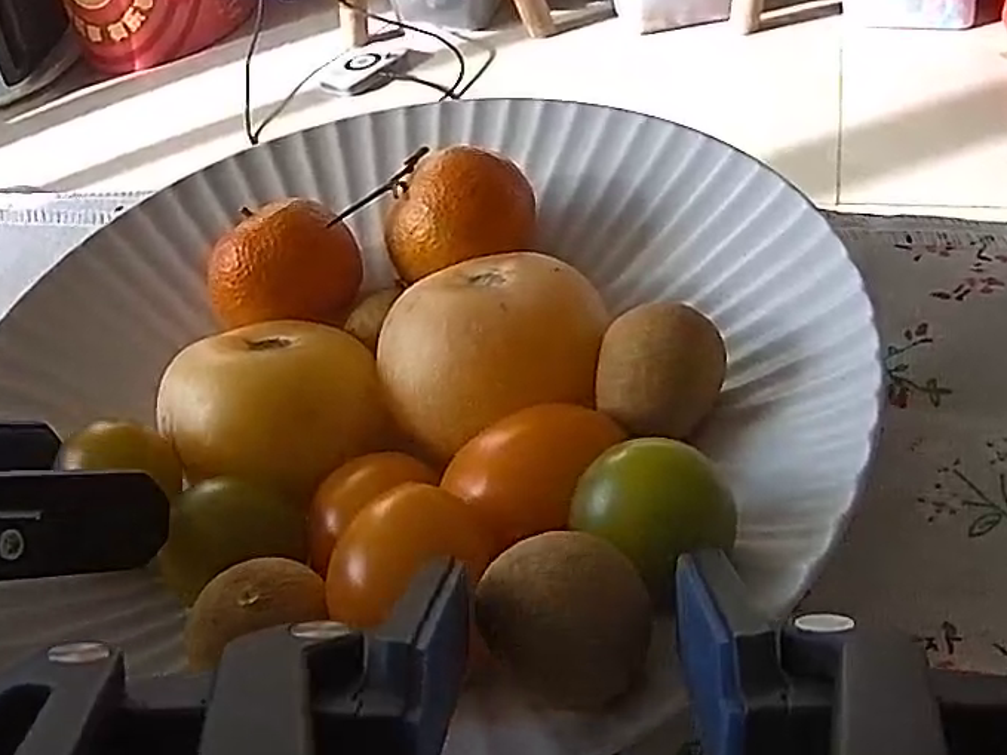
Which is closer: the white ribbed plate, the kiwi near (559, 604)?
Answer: Checking the white ribbed plate against the kiwi near (559, 604), the one with less depth is the kiwi.
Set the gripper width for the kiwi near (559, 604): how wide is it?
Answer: In reality, the kiwi near (559, 604) is 2.7 cm wide.
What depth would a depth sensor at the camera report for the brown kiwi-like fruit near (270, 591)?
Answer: The camera is separated from the brown kiwi-like fruit near (270, 591) by 17.3 cm.
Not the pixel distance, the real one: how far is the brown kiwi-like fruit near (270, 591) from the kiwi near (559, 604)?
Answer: The real-world distance between the brown kiwi-like fruit near (270, 591) and the kiwi near (559, 604) is approximately 5.1 cm.
